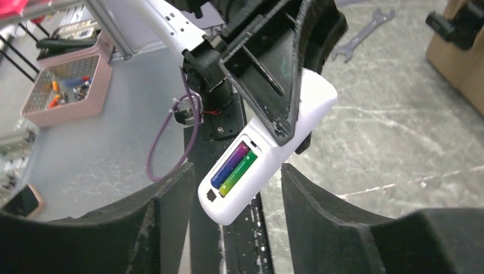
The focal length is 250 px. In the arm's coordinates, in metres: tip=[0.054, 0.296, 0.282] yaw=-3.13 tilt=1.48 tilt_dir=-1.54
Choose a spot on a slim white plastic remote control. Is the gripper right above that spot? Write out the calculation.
Slim white plastic remote control: at (251, 161)
Spot straight below the gripper: (252, 198)
Offset right in the picture: about 0.002 m
Offset up in the picture: about 0.022 m
Picture right, in the arm's axes = (cos(yaw), sin(yaw)) = (cos(-3.13), sin(-3.13)) = (-1.000, -0.012)
Picture up, in the arm's axes = (-sin(yaw), cos(yaw)) = (0.012, -1.000)
Move = offset right * picture right + offset up * picture up = 0.002 * (-1.000, -0.012) + 0.022 * (0.012, -1.000) = (-0.002, -0.022) m
Target = tip + move = (0.054, 0.296) + (-0.002, -0.022) = (0.052, 0.274) m
Length of the move = sqrt((-0.002)^2 + (-0.022)^2) = 0.022 m
Lined up (within 0.02 m)? 0.022 >= 0.02, so no
